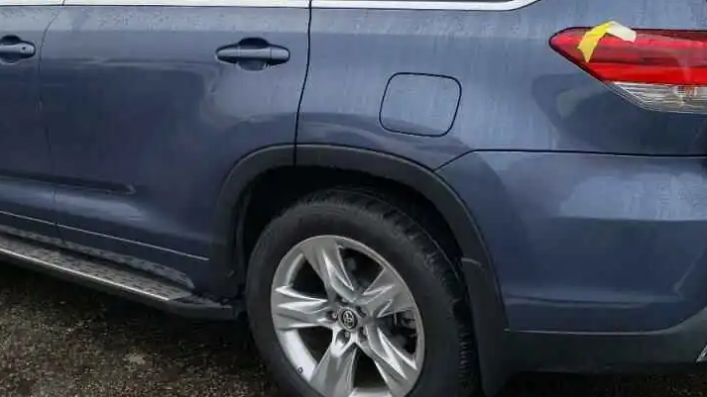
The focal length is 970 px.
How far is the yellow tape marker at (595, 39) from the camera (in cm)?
243.2
